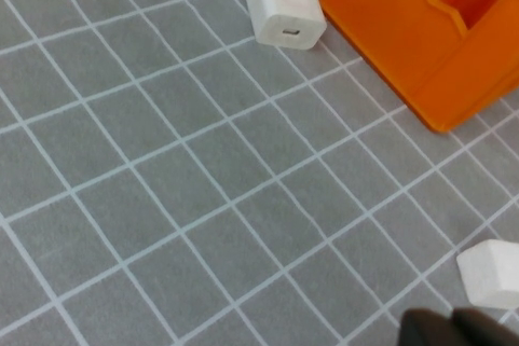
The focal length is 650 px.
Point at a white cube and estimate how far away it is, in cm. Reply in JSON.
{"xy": [500, 273], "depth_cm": 37.9}
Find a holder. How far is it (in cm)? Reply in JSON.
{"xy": [404, 7], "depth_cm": 45.6}
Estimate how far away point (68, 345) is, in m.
0.30
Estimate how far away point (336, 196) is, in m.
0.41
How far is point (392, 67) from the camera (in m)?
0.48
